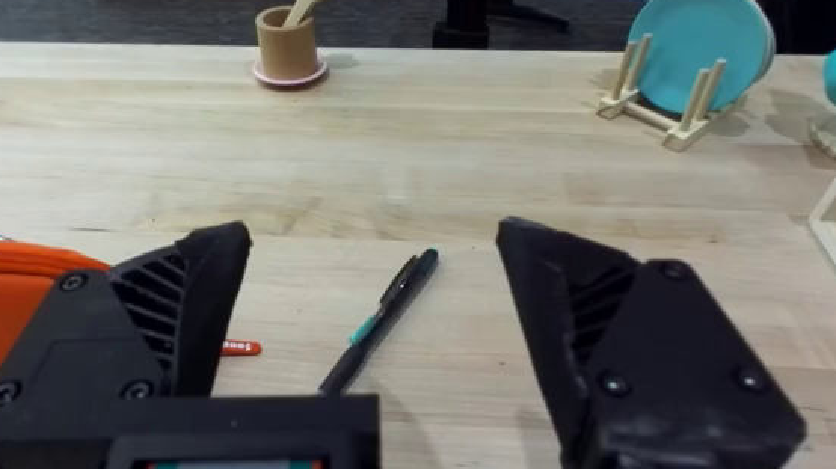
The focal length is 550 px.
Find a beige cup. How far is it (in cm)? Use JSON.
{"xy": [288, 42], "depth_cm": 54.3}
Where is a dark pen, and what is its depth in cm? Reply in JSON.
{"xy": [409, 282], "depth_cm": 35.6}
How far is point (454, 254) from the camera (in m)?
0.386
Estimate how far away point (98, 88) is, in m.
0.578
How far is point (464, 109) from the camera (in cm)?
53.1
